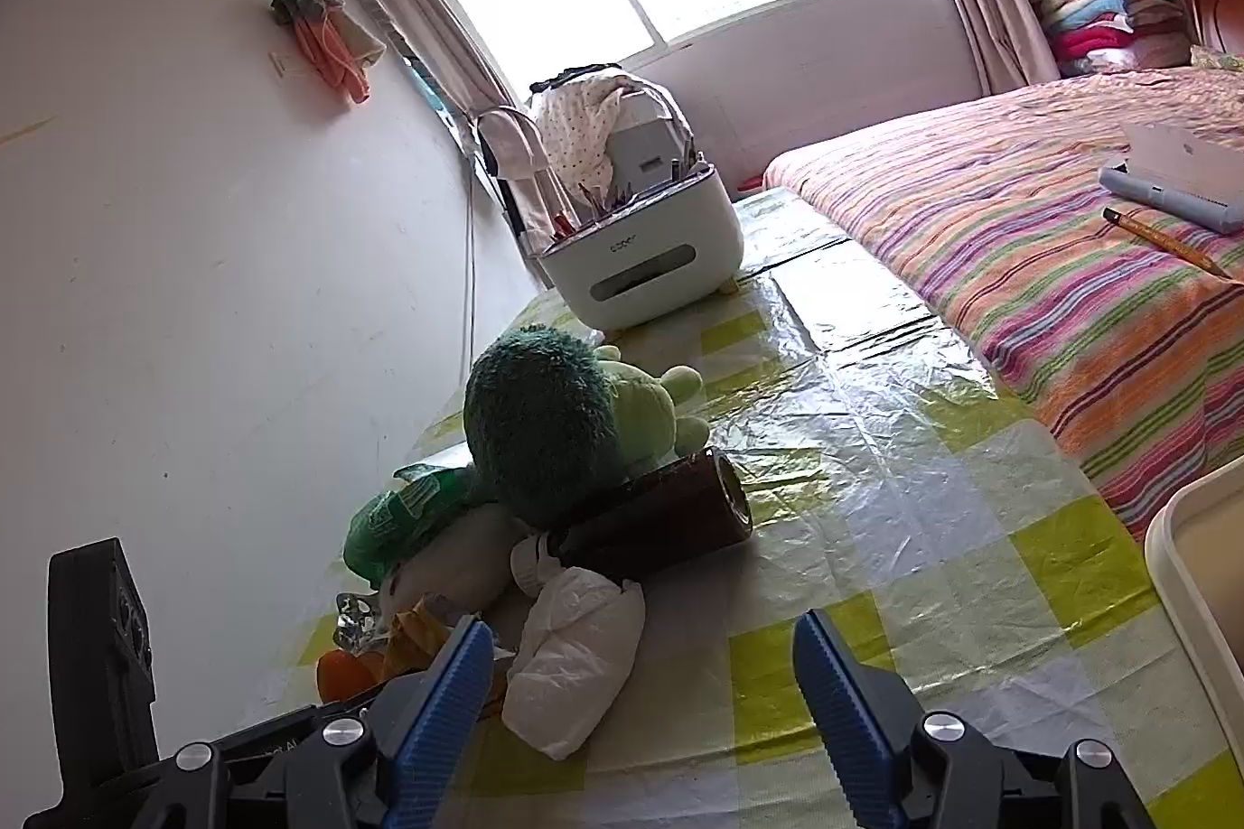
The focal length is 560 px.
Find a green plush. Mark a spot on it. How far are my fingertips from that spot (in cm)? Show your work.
Where the fingertips would meet: at (648, 631), depth ≈ 12.9 cm
Green plush: at (560, 420), depth ≈ 22.9 cm
Ahead = object depth − fingertip depth = 22.9 − 12.9 = 10.0 cm
Right of the fingertips ≈ -3.6 cm
Down from the fingertips ≈ -6.1 cm
Distance = √(ahead² + right² + down²) = √(10.0² + (-3.6)² + (-6.1)²) = 12.3 cm
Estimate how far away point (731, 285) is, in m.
0.530
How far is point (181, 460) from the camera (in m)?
0.515
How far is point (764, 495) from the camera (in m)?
0.262
